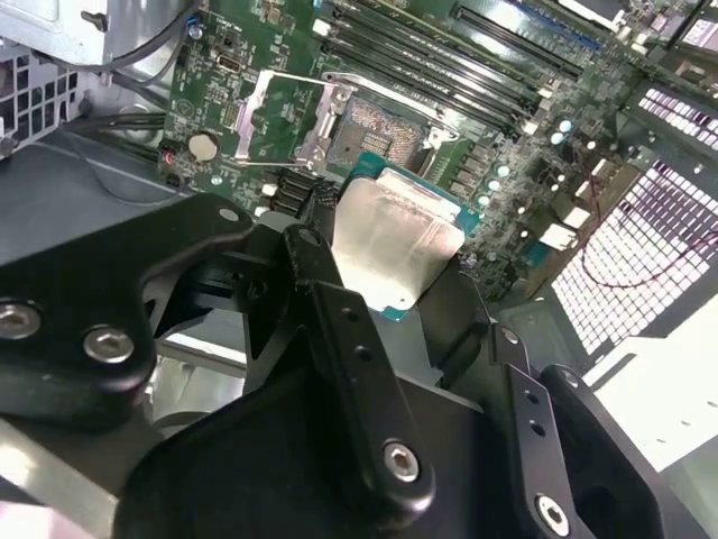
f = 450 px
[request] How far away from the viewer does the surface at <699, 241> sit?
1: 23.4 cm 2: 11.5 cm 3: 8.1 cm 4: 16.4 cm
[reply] 1
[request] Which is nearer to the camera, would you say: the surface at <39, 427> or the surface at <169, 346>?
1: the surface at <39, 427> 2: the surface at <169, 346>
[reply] 1
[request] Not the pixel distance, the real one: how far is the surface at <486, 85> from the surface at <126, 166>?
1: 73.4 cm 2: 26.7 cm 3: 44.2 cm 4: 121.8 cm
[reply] 2
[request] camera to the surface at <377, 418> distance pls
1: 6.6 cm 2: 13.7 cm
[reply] 1
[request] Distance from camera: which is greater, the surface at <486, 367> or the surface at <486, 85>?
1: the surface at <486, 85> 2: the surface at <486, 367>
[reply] 1
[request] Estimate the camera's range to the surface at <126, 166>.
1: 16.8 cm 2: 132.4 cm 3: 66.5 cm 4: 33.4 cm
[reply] 4
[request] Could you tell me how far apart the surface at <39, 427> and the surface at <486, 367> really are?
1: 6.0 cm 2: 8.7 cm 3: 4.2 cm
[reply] 2
